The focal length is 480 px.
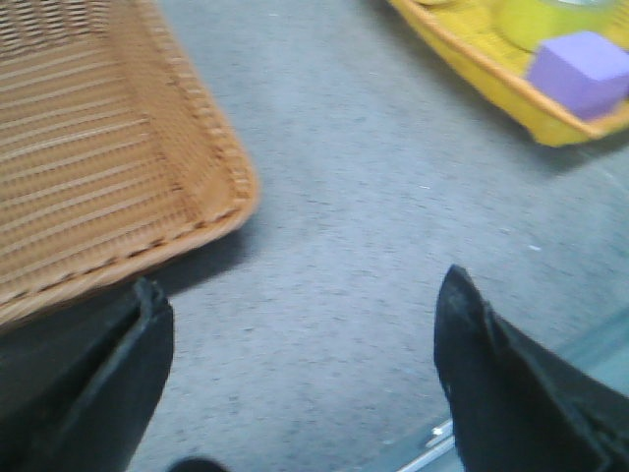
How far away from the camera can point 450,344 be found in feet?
0.341

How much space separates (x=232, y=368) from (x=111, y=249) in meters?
0.113

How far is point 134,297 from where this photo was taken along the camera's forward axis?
0.097m

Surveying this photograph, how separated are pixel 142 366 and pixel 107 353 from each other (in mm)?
12

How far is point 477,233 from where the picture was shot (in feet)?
1.180

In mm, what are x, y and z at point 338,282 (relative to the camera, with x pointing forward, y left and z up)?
(329, -16, -47)

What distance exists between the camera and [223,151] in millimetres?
309

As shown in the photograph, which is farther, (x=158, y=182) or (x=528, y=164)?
(x=528, y=164)

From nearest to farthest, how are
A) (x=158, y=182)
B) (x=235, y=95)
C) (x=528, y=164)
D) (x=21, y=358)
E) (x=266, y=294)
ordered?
1. (x=21, y=358)
2. (x=266, y=294)
3. (x=158, y=182)
4. (x=528, y=164)
5. (x=235, y=95)

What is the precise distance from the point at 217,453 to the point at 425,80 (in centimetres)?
37.1

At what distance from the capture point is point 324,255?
0.342 m

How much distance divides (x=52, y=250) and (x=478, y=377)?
0.986 feet

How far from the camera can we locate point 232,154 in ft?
1.005

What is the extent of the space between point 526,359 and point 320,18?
518mm

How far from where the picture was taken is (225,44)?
49.8 cm

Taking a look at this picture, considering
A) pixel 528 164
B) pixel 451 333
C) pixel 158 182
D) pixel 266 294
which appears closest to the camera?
pixel 451 333

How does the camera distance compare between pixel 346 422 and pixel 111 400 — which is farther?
pixel 346 422

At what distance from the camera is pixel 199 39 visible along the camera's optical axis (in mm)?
500

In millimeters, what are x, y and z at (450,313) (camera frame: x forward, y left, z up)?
(105, -29, -21)

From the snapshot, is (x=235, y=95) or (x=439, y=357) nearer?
(x=439, y=357)

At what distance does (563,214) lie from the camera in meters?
0.374

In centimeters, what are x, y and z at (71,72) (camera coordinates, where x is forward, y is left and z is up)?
(43.2, 21.7, 12.6)

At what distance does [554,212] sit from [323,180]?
18.1 cm
